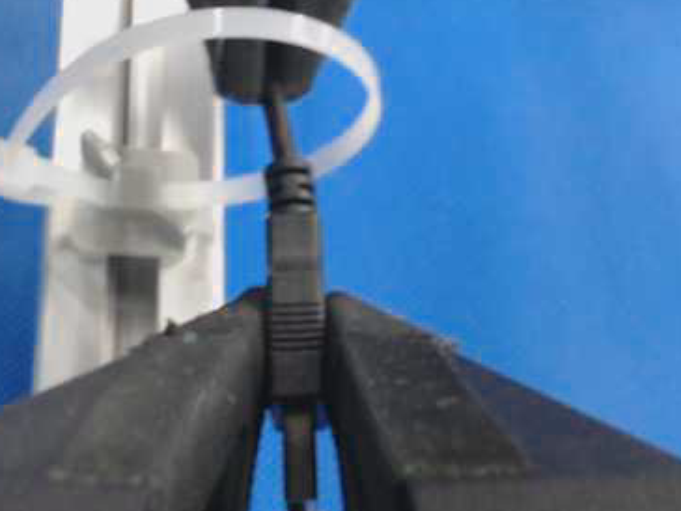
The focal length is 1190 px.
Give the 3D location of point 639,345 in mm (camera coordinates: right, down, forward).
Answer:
(59, 18, 238)

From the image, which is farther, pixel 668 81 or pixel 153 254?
pixel 668 81

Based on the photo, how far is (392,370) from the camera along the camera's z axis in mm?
110

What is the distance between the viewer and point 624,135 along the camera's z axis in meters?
0.265

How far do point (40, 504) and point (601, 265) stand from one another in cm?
18.9

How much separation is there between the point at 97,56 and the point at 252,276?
71mm

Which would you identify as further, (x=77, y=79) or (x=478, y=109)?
(x=478, y=109)

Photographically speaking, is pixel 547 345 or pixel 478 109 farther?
pixel 478 109

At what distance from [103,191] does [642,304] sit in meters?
0.113

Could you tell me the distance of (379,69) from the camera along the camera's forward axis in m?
0.259

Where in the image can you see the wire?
(278, 146)

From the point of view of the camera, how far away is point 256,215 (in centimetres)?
23.4

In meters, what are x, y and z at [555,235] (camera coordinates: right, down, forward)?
(0.044, -0.004, 0.247)

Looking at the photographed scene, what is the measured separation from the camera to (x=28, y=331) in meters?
0.211

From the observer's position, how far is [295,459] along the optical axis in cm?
14.9

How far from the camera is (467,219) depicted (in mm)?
245

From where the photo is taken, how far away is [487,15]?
10.78 inches
